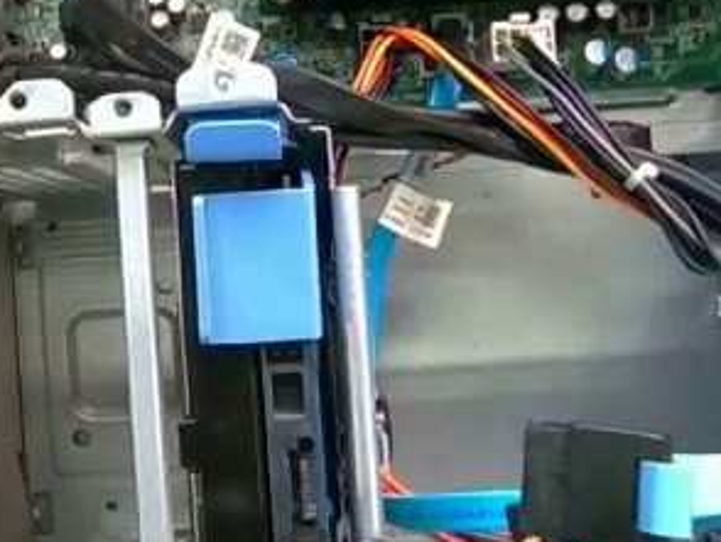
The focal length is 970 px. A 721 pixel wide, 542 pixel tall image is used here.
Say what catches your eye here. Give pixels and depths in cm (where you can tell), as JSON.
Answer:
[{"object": "disk", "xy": [258, 364], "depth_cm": 17.0}, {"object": "silver cage rail", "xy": [138, 364], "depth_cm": 16.7}, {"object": "light blue data cable", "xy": [553, 508]}, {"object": "drive cage", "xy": [50, 364], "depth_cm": 31.4}]

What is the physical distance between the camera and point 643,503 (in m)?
0.11

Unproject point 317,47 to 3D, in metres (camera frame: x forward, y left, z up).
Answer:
(0.304, 0.014, 0.071)

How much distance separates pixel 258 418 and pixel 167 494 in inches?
0.81

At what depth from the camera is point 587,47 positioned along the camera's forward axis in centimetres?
30.5

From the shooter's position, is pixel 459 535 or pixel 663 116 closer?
pixel 459 535

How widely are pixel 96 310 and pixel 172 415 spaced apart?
0.512 ft

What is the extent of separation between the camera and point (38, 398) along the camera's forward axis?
12.32 inches

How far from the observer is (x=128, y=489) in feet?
1.04

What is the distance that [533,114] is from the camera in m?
0.26

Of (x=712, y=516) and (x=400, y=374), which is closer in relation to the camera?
(x=712, y=516)

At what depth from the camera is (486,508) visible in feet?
0.68

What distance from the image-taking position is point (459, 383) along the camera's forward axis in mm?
329

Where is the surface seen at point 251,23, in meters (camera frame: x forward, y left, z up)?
(0.303, 0.035, 0.078)

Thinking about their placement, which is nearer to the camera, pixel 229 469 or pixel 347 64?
pixel 229 469

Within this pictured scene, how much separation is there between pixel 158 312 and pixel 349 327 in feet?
0.12

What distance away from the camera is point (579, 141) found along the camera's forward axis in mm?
261

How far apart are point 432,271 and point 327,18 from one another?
90 mm
